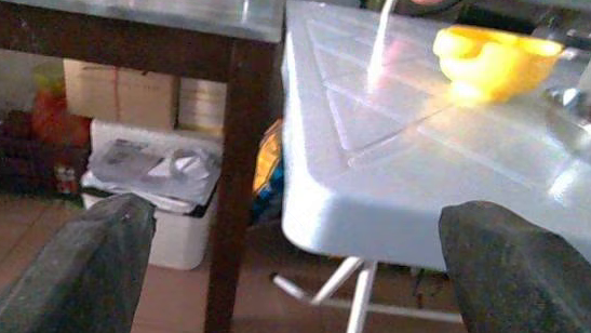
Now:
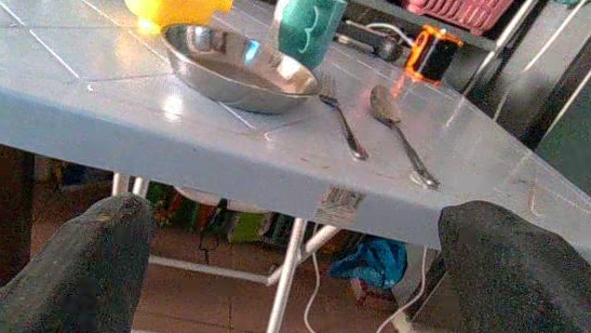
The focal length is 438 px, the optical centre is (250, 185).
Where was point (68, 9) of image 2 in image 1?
[399, 89]
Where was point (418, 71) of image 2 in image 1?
out of view
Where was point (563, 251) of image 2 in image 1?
on the gripper
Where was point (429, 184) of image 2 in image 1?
out of view
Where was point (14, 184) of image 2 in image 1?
[238, 243]
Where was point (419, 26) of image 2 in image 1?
out of view
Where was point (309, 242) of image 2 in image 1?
hidden
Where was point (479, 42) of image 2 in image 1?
out of view
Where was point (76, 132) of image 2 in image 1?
out of view
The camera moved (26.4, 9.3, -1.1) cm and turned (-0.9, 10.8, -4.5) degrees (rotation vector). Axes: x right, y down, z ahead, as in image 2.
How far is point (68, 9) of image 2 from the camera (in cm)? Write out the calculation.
Match in image 1: (399, 89)
Lens distortion: small
Without the rotation = (399, 89) rotated by (0.9, -10.8, 4.5) degrees = (319, 95)
Disparity in x = 319 − 68 = 251 px
Pixels from centre = 319 − 250 = 69 px
Depth = (focal length × move right − pixels from centre × move ahead) ÷ disparity = (438 × 26.4 − 69 × (-1.1)) ÷ 251 = (11563.2 − (-75.9)) ÷ 251 = 11639.1 ÷ 251 = 46.4 cm
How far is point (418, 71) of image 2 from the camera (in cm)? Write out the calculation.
Match in image 1: out of view, so can't triangulate
Depth by eye ≈ 83.7 cm
